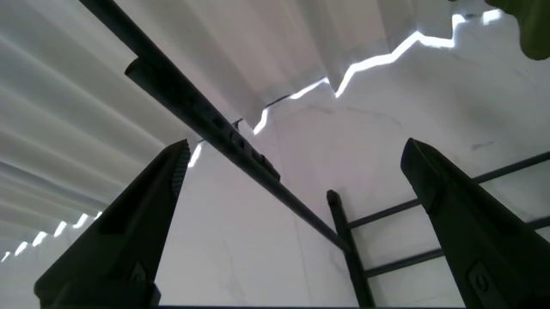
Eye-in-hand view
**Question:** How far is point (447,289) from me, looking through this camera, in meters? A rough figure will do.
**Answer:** 0.64 m

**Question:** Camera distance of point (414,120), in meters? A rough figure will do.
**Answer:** 0.92 m

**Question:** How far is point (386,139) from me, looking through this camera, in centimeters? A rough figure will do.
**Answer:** 93 cm

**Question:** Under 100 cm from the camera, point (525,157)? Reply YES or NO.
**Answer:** YES

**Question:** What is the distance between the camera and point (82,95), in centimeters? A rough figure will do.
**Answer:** 103 cm

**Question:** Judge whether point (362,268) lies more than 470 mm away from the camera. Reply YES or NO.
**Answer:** YES

